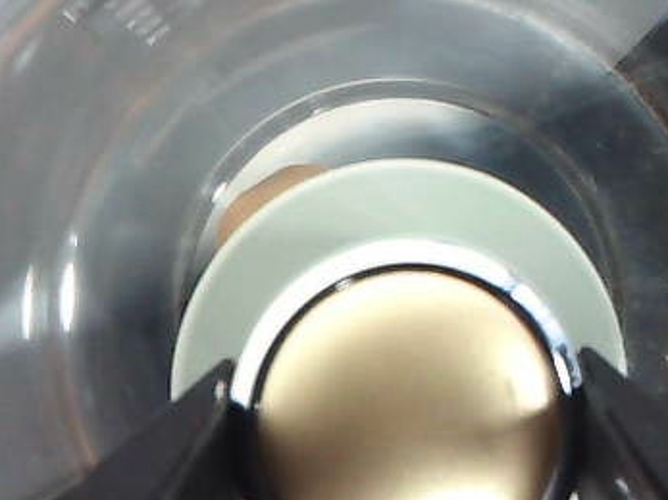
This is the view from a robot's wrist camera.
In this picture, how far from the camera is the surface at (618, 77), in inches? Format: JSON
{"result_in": 9.5}
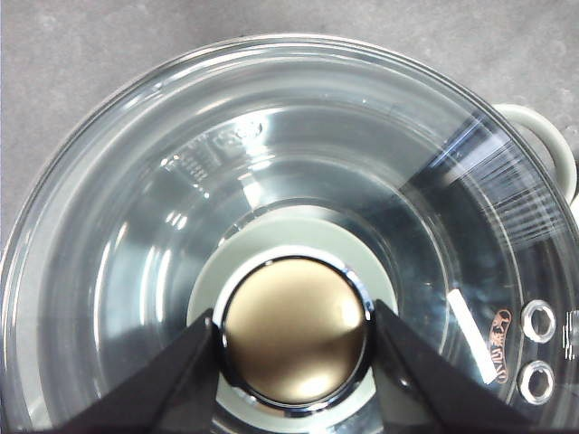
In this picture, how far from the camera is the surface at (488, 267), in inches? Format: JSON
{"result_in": 7.8}
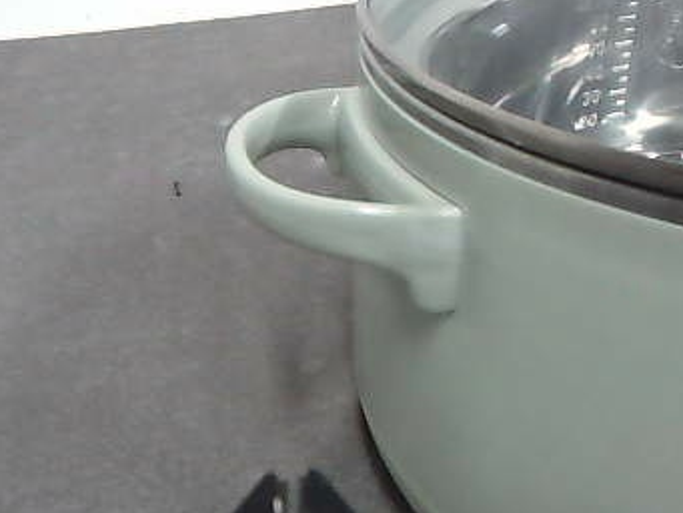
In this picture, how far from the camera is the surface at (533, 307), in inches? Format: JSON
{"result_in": 6.8}
